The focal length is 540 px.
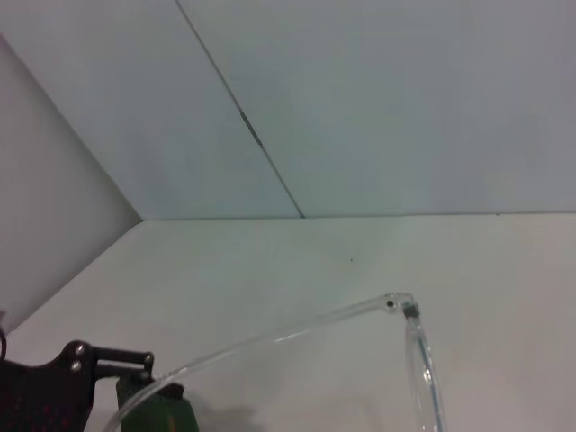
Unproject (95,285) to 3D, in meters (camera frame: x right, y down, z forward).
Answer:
(-0.291, 0.100, 0.806)

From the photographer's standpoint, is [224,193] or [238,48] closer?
[238,48]

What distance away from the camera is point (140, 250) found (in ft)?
2.766

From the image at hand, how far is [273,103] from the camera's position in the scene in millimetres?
564

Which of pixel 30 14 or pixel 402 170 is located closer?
pixel 402 170

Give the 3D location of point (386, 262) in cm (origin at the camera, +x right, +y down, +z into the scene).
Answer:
(9.0, 4.4, 52.9)

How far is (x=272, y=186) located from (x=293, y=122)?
12.2cm

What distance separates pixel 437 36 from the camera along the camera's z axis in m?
0.425

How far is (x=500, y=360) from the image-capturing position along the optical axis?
37.5 cm

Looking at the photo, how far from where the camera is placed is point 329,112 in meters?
0.534

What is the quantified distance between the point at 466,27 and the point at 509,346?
23.4 centimetres

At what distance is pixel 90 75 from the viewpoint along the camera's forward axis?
2.325 ft

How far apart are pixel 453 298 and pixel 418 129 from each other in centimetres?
15.5

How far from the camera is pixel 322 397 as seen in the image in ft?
1.376

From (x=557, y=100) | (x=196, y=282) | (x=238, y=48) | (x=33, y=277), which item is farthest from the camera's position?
(x=33, y=277)

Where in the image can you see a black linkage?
(82, 373)

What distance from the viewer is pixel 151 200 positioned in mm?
854

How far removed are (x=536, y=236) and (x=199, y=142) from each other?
0.406 metres
